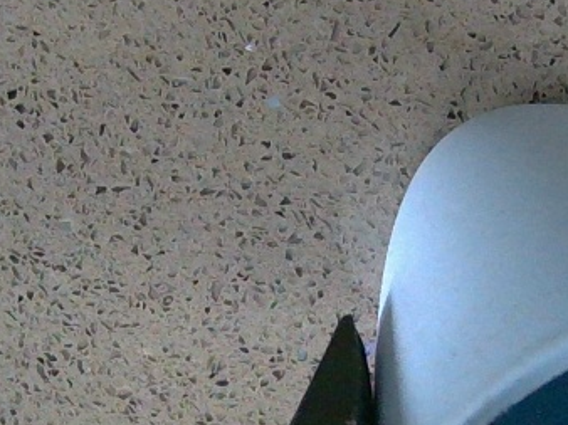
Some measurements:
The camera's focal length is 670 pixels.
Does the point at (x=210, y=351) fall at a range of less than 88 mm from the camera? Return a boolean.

false

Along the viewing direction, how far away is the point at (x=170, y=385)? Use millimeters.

It's 181 mm away.

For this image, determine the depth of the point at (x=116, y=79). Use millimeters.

168 mm from the camera.

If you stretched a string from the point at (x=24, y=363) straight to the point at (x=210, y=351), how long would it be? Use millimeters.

Roughly 50 mm in a straight line.

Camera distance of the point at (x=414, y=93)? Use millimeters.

165 mm, roughly.

